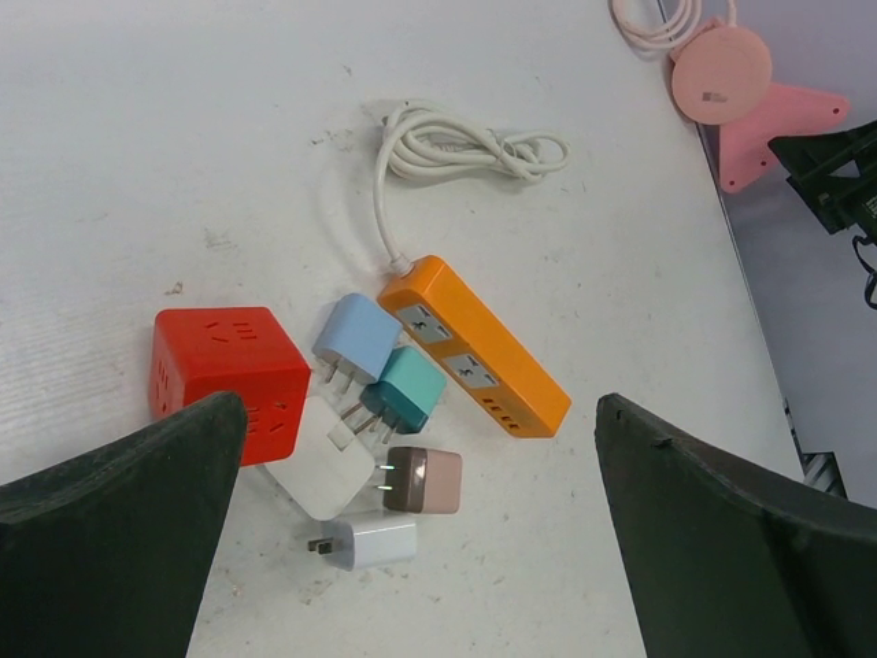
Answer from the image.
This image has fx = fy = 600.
**Question:** What's the distance to the orange power strip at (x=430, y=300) from the camera position? No need to be exact. Reply in plain English.
**Answer:** Roughly 38 cm from the viewpoint.

**Question:** Moving forward 20 cm along where it's aimed, does the hand stay short of the red cube socket? Write 1 for yes and 0 for no.
**Answer:** 0

**Question:** Does the red cube socket appear on the left or right relative to the tool tip? Reply in plain English.
**Answer:** The answer is left.

